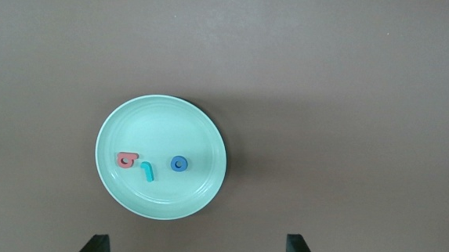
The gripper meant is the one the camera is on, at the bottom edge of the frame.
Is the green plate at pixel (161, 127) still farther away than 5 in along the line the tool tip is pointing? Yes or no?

yes

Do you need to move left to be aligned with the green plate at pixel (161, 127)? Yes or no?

yes

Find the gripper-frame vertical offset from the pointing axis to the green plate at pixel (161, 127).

up by 1.3 in

